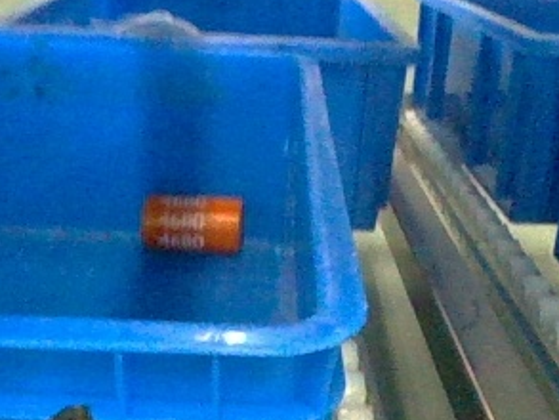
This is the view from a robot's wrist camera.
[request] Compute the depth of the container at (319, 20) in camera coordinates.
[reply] ~0.989m
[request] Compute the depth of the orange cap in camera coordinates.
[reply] ~0.595m
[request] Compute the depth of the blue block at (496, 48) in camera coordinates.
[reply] ~0.730m
